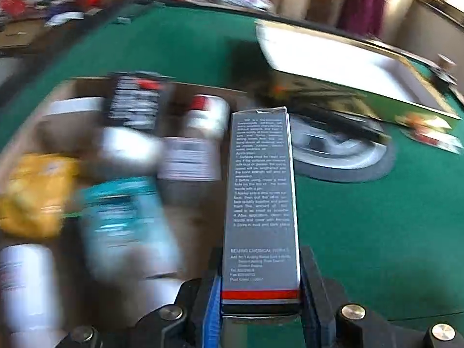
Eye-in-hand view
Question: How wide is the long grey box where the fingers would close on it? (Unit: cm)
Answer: roughly 2.7 cm

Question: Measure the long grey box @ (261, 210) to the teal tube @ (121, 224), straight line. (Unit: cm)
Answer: roughly 12.6 cm

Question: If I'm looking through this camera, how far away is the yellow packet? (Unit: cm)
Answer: roughly 18.3 cm

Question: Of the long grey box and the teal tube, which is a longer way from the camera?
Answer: the teal tube

